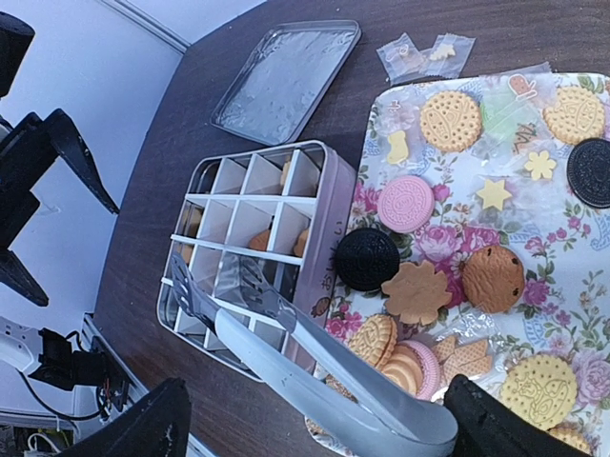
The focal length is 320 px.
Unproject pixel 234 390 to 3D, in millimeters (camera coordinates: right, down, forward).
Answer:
(-74, 163, 286)

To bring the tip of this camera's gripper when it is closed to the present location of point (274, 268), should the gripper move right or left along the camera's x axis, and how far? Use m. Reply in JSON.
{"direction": "left", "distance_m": 0.028}

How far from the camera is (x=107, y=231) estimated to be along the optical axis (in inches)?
25.33

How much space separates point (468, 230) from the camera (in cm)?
20.1

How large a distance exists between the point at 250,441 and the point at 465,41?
1.396 feet

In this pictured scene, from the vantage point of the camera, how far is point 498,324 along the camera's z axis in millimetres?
172

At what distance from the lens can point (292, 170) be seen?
25.4 cm

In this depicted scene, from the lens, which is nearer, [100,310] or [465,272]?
[465,272]

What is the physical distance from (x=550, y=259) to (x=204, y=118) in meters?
0.500

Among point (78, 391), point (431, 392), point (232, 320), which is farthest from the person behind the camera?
point (78, 391)

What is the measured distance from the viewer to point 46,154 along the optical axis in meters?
0.183

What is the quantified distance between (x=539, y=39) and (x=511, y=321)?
236 mm

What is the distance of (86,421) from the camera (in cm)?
49.3

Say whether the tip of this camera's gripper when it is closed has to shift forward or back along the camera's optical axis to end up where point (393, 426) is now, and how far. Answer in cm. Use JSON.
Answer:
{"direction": "back", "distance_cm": 2.5}

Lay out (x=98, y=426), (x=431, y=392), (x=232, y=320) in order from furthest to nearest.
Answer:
(x=98, y=426)
(x=431, y=392)
(x=232, y=320)

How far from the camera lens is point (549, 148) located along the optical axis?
0.174m

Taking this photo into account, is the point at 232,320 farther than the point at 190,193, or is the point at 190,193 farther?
the point at 190,193

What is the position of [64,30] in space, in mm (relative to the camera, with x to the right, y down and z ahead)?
(-564, -448, 499)

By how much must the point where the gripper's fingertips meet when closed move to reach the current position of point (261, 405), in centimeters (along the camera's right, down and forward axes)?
(-4.6, 11.0, 17.1)

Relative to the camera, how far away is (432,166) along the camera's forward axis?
0.760ft

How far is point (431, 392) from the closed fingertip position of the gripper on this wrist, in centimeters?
12.0

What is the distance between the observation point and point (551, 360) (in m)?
0.140

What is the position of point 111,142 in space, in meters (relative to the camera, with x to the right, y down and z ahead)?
(-0.459, -0.194, 0.639)

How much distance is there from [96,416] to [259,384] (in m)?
0.458

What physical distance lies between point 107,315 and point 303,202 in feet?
1.703

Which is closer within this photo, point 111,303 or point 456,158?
point 456,158

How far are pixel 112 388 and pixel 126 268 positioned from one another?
0.218 meters
